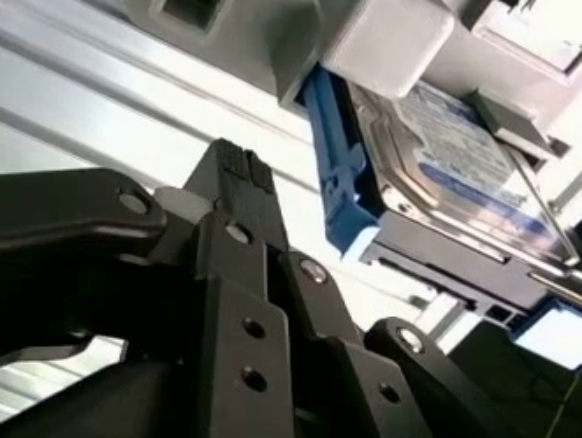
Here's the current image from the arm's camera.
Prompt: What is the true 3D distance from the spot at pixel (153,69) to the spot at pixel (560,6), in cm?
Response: ~19 cm

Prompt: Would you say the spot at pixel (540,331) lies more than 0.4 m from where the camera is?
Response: no

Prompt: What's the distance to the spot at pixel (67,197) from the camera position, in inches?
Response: ~4 in

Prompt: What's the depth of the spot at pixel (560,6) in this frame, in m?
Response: ~0.32 m

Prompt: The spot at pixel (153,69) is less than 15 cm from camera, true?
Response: no

